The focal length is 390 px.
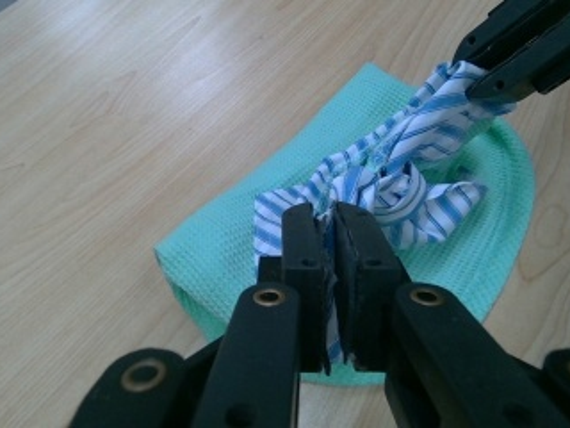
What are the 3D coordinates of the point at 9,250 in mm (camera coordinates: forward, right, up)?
(214, -154, -20)

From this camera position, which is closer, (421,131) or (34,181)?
(421,131)

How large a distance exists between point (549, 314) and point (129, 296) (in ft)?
0.623

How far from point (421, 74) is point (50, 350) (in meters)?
0.256

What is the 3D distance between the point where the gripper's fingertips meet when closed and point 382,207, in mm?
33

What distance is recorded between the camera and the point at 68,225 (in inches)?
8.55

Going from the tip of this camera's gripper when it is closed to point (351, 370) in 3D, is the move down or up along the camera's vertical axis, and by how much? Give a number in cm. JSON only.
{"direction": "down", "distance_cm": 5.6}

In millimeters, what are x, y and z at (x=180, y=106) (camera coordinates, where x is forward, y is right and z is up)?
(255, -69, 71)

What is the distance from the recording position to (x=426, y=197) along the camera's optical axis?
150 mm

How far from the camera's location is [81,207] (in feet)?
0.730

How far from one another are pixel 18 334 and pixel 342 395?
0.158 metres

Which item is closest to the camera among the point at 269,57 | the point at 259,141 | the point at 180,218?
the point at 180,218

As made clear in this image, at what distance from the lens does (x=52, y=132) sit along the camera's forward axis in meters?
0.258

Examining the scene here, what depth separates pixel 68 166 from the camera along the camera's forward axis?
9.46 inches

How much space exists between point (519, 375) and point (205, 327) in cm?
14.3

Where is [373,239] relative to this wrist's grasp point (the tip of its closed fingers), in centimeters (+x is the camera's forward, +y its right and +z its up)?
(-2.9, 1.0, 0.2)

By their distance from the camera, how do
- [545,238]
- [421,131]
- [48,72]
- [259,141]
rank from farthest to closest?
[48,72] → [259,141] → [545,238] → [421,131]

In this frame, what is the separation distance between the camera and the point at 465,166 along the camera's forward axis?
197 millimetres

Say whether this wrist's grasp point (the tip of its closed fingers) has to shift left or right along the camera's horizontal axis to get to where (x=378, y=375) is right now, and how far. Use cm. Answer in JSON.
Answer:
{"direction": "right", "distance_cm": 2.9}

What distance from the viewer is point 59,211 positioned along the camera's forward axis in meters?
0.223

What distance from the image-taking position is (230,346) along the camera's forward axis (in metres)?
0.059

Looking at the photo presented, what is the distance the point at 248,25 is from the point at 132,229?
7.03 inches

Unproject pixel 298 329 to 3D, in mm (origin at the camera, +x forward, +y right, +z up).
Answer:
(64, 2, -19)

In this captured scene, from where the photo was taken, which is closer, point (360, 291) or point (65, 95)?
point (360, 291)

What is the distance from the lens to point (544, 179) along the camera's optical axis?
0.193m

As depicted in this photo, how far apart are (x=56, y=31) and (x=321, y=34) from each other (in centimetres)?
22.5

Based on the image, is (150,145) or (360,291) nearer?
(360,291)
